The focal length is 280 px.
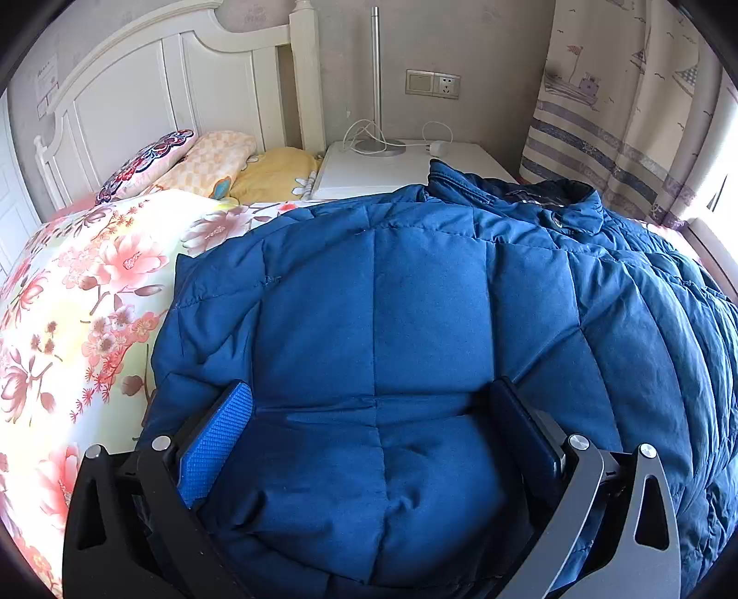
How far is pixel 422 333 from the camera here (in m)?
0.102

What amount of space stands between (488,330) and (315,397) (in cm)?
7.1

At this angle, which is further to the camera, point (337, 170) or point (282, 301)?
point (337, 170)

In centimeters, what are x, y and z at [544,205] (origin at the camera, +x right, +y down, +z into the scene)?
(15.8, -9.0, 21.2)

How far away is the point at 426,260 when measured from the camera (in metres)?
0.114

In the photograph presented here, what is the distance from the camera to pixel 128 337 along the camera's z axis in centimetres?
15.1

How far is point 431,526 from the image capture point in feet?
0.197

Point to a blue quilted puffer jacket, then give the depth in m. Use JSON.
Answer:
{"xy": [428, 322], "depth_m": 0.104}

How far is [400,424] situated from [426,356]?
26 mm

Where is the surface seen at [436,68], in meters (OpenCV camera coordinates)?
(0.200, -0.717, 0.621)

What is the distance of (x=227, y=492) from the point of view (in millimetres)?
63

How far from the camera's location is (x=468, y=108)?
0.718 meters

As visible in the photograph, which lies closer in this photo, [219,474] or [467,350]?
[219,474]

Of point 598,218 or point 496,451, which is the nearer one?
point 496,451

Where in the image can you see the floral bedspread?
(78, 322)

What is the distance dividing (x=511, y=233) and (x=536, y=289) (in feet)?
0.114

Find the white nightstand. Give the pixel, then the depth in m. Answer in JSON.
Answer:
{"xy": [369, 170], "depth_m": 0.639}

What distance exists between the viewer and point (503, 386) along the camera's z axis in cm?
9.0

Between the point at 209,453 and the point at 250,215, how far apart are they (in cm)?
22.4

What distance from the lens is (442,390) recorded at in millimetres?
97
